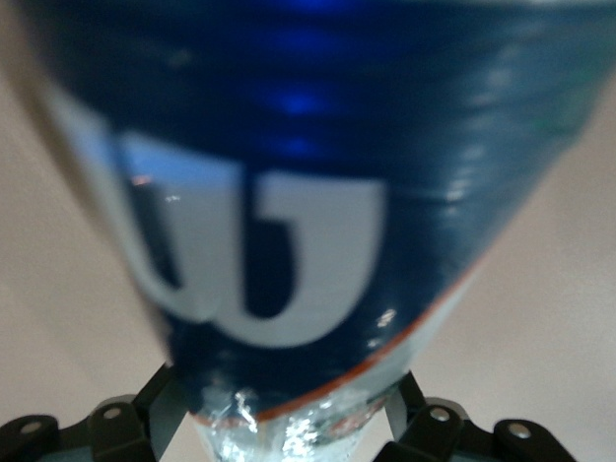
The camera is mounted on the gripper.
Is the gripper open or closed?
The gripper is open, with its two black fingers apart.
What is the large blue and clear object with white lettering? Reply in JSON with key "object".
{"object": "plastic bottle"}
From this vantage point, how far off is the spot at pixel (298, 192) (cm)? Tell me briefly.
11.2 centimeters, roughly.
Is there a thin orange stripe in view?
Yes, there is.
